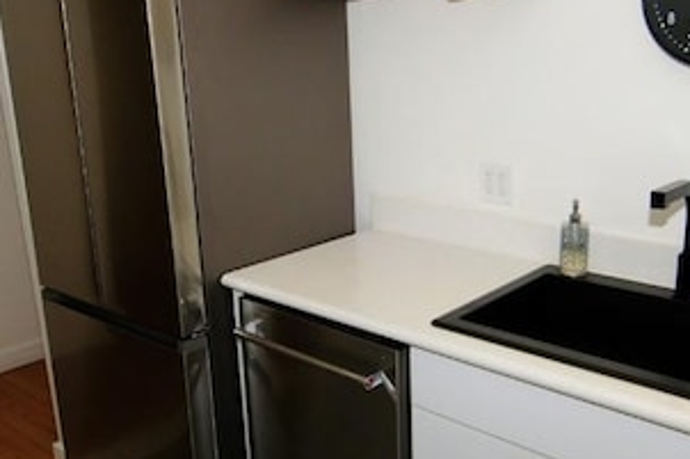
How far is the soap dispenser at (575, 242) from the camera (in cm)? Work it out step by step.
Edge pixels: (575, 199), (572, 276)
Physical span ~ 19.3 cm
Apparent span = sqrt((575 - 572)**2 + (276 - 199)**2) = 77 px
Focal length ~ 760 px
Depth = focal length * physical span / apparent span = 760 * 19.3 / 77 = 190.5 cm
